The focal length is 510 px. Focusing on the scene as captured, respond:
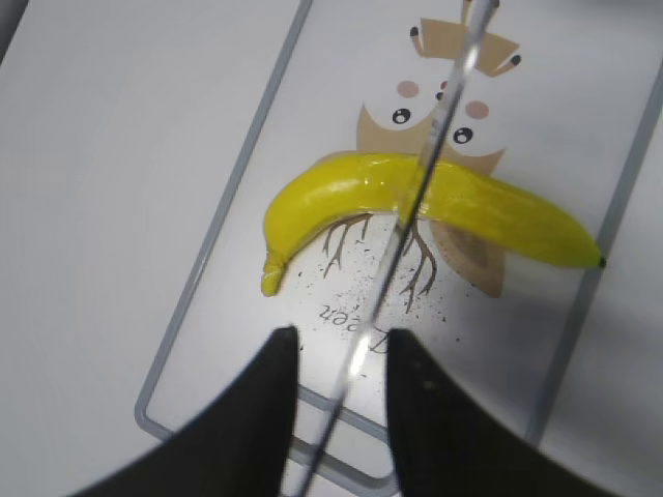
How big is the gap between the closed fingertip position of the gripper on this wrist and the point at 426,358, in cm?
2.5

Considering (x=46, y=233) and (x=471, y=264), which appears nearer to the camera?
(x=471, y=264)

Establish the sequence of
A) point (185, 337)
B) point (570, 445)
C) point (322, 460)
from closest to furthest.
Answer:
point (570, 445)
point (322, 460)
point (185, 337)

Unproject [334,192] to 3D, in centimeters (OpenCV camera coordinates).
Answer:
(0.0, -2.2, 27.9)

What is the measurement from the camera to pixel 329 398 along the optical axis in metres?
0.30

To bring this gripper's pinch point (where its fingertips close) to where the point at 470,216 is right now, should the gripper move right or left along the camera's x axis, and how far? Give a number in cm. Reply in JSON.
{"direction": "right", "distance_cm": 6.9}

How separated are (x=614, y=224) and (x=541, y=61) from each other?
10.1 cm

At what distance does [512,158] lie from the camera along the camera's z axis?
0.29m

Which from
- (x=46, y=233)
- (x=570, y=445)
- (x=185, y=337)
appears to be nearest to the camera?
(x=570, y=445)

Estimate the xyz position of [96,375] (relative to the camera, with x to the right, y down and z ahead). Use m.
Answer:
(-0.158, 0.095, 0.341)

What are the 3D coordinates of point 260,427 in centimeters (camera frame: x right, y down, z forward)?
(-1.1, 3.0, 7.8)

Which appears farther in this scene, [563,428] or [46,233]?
[46,233]

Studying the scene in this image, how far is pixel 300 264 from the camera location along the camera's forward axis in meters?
0.31

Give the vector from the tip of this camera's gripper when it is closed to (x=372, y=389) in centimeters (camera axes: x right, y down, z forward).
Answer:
(2.0, 5.9, 17.6)

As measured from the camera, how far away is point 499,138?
0.30 meters

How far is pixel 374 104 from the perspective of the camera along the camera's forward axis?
1.027 feet

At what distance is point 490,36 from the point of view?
0.30m

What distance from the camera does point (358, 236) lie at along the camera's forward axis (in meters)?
0.31

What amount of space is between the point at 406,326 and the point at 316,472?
0.10m

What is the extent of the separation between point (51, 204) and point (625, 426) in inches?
15.14

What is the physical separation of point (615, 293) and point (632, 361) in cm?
3.7

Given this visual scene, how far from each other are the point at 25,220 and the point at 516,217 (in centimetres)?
32.9

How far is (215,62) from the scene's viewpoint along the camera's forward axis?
34.4cm

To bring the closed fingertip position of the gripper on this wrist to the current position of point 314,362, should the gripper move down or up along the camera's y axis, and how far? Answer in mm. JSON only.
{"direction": "down", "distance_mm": 46}

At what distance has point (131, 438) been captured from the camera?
1.086 feet

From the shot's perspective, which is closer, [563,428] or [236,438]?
[236,438]

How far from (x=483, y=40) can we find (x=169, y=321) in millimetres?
262
